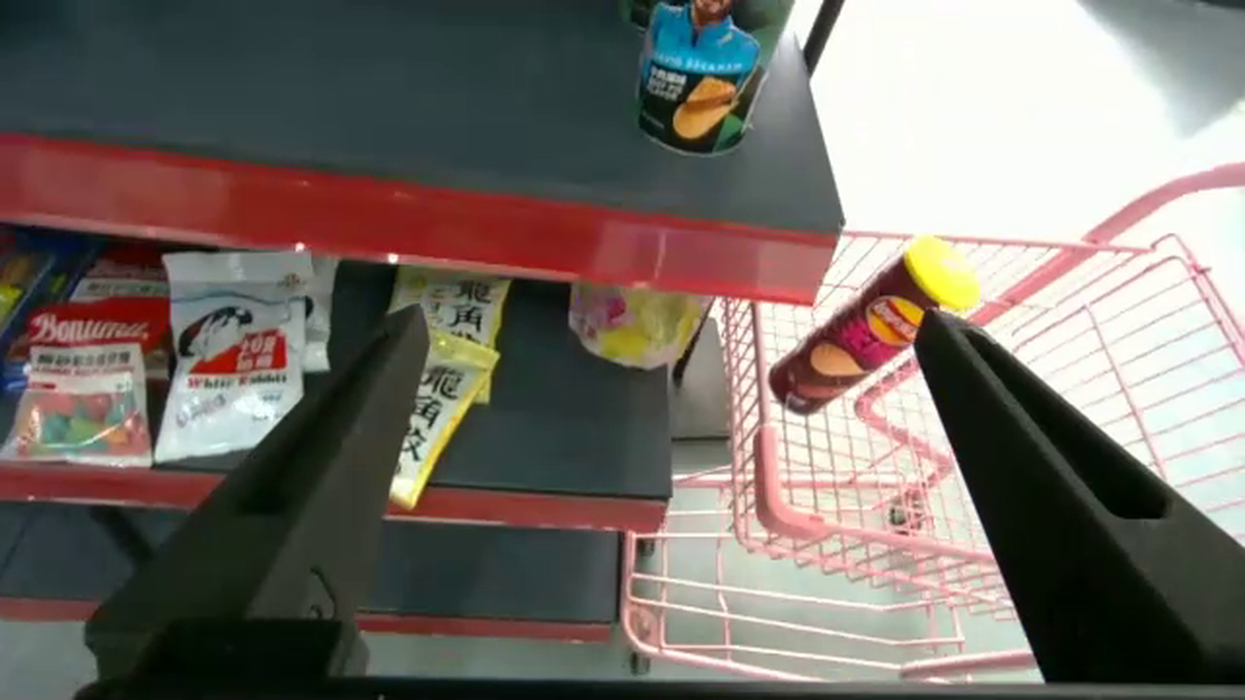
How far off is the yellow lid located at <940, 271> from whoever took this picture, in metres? 0.485
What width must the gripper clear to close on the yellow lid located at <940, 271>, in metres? 0.065
